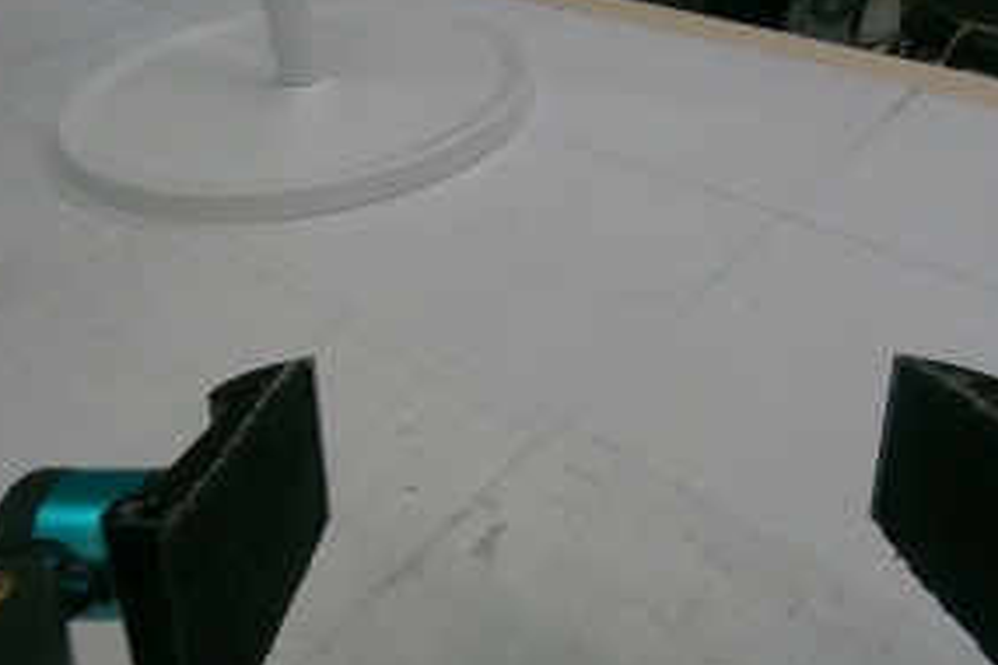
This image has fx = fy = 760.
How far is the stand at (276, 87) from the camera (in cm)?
35.4
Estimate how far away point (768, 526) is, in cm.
16.9
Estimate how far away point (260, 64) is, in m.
0.360
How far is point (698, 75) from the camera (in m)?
0.357
